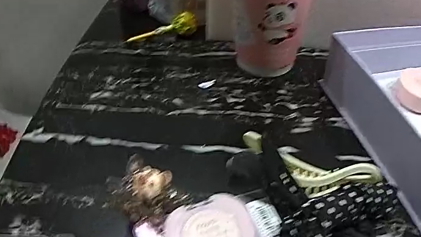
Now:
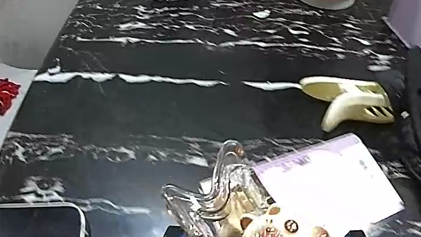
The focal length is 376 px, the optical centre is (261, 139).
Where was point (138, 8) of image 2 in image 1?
[106, 79]
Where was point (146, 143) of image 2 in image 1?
[103, 194]
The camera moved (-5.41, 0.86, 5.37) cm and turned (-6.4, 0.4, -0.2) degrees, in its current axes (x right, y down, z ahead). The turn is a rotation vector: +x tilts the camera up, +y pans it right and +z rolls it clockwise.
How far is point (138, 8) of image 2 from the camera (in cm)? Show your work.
In image 1: (106, 79)
Lens distortion: too large to triangulate
Depth by eye ~ 28.6 cm
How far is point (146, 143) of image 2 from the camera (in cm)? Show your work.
In image 1: (103, 194)
Lens distortion: too large to triangulate
Depth by eye ~ 20.8 cm
